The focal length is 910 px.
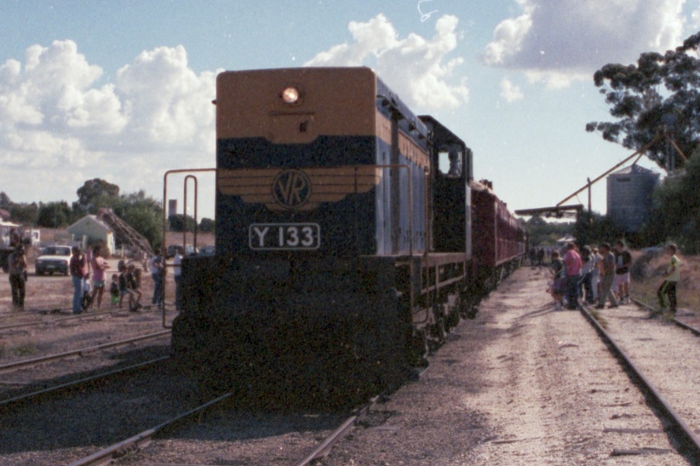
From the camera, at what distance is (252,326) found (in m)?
8.84

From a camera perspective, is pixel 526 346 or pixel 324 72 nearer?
pixel 324 72

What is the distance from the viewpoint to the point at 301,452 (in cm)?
707

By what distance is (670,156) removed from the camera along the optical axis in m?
58.5

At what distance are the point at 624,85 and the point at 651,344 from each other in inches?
1923

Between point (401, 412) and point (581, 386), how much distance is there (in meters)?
2.74

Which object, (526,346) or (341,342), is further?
(526,346)

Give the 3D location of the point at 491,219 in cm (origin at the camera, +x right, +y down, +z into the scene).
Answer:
(339, -34, 2229)

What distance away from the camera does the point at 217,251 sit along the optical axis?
962 centimetres

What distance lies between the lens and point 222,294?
891cm

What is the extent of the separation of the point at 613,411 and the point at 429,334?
3.72 metres

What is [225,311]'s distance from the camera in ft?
28.9

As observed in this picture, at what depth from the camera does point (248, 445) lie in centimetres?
733

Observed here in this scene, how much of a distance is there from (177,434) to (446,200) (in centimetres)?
823

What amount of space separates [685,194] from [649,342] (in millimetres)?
37015

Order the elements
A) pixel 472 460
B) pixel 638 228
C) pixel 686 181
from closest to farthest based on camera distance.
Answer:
1. pixel 472 460
2. pixel 686 181
3. pixel 638 228

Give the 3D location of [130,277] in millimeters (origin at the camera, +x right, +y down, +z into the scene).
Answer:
(-5499, 1115, 22626)

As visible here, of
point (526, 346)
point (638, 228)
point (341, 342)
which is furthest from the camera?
point (638, 228)

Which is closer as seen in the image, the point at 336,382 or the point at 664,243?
the point at 336,382

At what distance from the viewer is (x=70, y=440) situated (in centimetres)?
724

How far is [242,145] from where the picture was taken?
9.71 m

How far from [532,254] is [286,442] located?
65163mm

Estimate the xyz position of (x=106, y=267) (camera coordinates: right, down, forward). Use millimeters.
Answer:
(-6129, 883, 22615)
